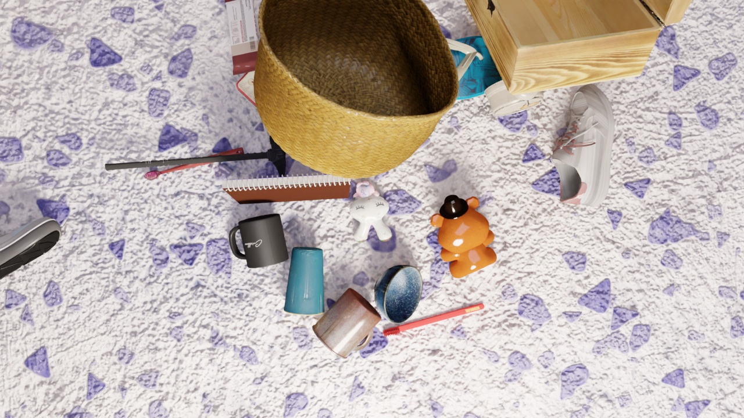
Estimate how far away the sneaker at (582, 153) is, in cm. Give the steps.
Edges: (589, 84), (578, 204)
True size across the view ~ 23.0 cm
Size in the image = sqrt((589 - 578)**2 + (204 - 84)**2) = 121 px
Focal length ~ 530 px
Depth = focal length * true size / size in the image = 530 * 23.0 / 121 = 100.7 cm
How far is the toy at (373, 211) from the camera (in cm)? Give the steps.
Edges: (361, 181), (366, 239)
True size across the view ~ 11.3 cm
Size in the image = sqrt((366 - 361)**2 + (239 - 181)**2) = 58 px
Depth = focal length * true size / size in the image = 530 * 11.3 / 58 = 103.3 cm
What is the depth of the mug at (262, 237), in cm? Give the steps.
Edges: (230, 248), (284, 236)
True size across the view ~ 10.4 cm
Size in the image = sqrt((284 - 230)**2 + (248 - 236)**2) = 55 px
Depth = focal length * true size / size in the image = 530 * 10.4 / 55 = 100.2 cm
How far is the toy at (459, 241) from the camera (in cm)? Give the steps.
Edges: (446, 197), (479, 270)
True size across the view ~ 15.3 cm
Size in the image = sqrt((479 - 446)**2 + (270 - 197)**2) = 80 px
Depth = focal length * true size / size in the image = 530 * 15.3 / 80 = 101.4 cm
